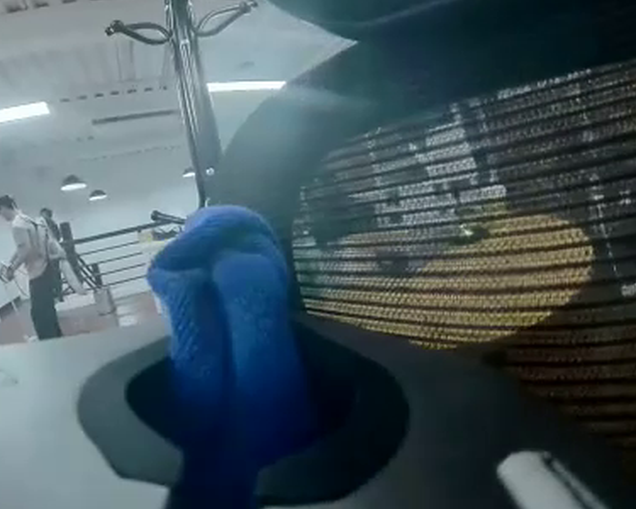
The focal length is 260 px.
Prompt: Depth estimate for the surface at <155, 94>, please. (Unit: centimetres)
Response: 283.9cm.

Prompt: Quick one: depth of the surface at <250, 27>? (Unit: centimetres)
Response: 174.6cm.

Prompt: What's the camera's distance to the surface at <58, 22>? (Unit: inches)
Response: 29.8in.

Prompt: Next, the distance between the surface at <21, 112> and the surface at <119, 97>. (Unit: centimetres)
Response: 173.5cm.

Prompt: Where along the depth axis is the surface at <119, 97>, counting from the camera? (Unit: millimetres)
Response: 2533mm.

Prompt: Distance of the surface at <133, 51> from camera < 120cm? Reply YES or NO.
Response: NO.

